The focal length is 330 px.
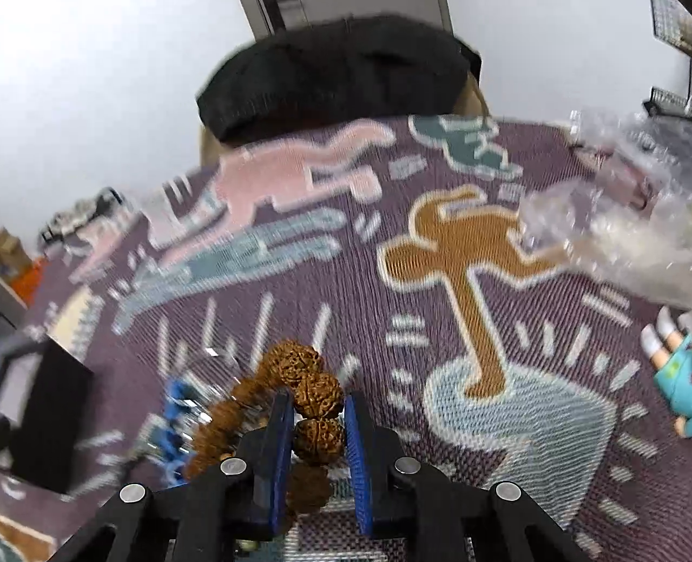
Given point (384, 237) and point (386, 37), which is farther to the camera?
point (386, 37)

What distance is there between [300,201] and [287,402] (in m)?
0.250

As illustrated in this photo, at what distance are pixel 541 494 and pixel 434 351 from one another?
0.102m

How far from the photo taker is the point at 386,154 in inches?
13.43

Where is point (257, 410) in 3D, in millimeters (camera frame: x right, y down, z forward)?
(-45, 66, 157)

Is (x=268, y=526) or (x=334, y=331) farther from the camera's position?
(x=334, y=331)

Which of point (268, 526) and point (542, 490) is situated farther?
point (542, 490)

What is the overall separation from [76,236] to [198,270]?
31.2 cm

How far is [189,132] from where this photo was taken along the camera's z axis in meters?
1.421

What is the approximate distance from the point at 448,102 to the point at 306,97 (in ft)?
0.747

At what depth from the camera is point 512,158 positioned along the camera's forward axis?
1.014ft

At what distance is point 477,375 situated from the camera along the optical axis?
0.169 meters

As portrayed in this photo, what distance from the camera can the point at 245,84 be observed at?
0.478 metres

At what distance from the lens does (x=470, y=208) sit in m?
0.266

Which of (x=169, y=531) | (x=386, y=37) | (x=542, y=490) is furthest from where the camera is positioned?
(x=386, y=37)

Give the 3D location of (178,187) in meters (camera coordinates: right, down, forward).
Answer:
(-0.208, -0.123, 0.373)

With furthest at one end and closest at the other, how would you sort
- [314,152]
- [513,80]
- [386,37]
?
[513,80] → [386,37] → [314,152]

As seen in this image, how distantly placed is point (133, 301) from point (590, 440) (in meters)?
0.378

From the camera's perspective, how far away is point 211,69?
1.228 meters

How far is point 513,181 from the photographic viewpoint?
0.285 meters

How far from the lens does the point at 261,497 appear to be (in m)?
0.064

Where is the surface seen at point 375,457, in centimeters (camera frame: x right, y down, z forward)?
(0.9, 4.8, 8.2)

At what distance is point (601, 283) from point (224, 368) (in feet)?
0.895
